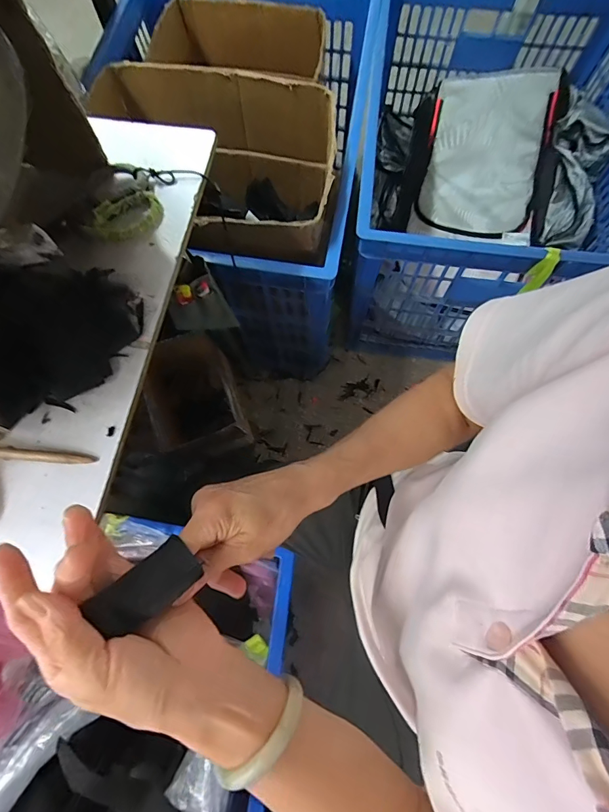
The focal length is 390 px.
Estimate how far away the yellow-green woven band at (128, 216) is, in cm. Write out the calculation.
Endpoints: (84, 230), (163, 206)
Real size ~ 10.5 cm
Size in pixels = sqrt((163 - 84)**2 + (230 - 206)**2) = 83 px
Depth = focal length * real size / size in pixels = 390 * 10.5 / 83 = 49.3 cm
